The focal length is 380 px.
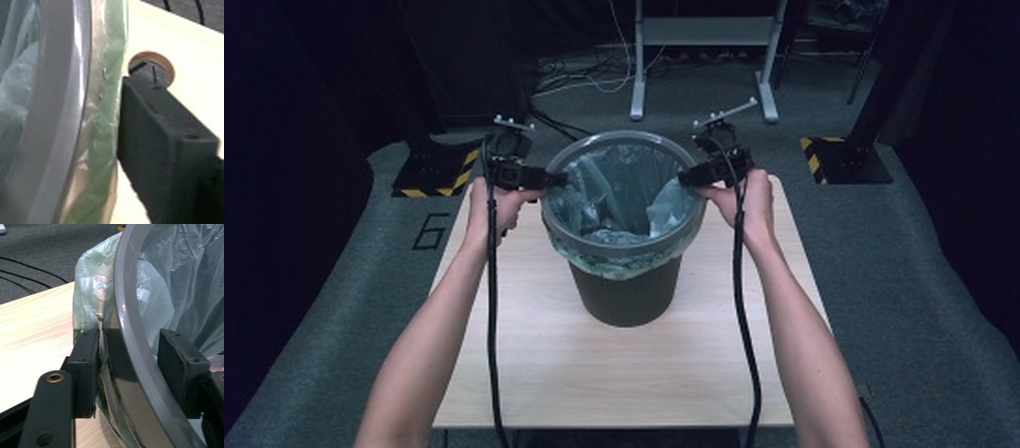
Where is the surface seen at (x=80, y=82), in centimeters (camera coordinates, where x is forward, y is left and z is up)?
(7.7, 0.7, 0.6)

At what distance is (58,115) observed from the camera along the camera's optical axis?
7.5cm

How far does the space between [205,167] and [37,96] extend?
3.5 centimetres

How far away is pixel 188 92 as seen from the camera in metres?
0.42

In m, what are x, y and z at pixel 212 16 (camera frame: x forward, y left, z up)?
(1.288, -0.312, 0.308)

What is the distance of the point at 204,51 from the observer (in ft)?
1.46

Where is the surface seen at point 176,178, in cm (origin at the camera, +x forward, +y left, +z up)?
(7.8, -1.2, -1.2)

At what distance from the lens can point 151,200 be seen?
8.6cm

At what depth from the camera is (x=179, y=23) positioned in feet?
1.50

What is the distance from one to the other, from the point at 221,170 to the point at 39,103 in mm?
36

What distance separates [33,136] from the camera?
0.246 feet

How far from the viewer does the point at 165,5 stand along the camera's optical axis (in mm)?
1277

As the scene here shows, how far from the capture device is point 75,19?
0.08m

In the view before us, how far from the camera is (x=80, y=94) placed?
3.03 inches
